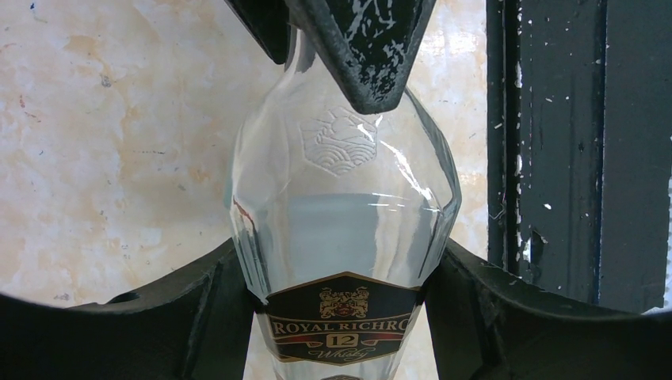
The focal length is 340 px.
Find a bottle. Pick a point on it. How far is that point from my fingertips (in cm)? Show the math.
Where the fingertips would meet: at (341, 234), depth ≈ 14.9 cm
Bottle: at (341, 197), depth ≈ 9.0 cm
Ahead = object depth - fingertip depth = 9.0 - 14.9 = -5.9 cm
Right of the fingertips ≈ 0.0 cm
Down from the fingertips ≈ -1.7 cm
Straight-line distance = sqrt(ahead^2 + right^2 + down^2) = sqrt((-5.9)^2 + 0.0^2 + (-1.7)^2) = 6.1 cm
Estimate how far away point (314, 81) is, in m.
0.088
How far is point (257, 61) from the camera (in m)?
0.234
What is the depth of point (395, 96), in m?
0.078
